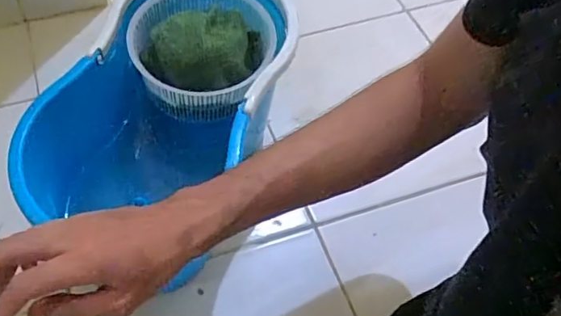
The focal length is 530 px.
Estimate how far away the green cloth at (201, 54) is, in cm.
59.4
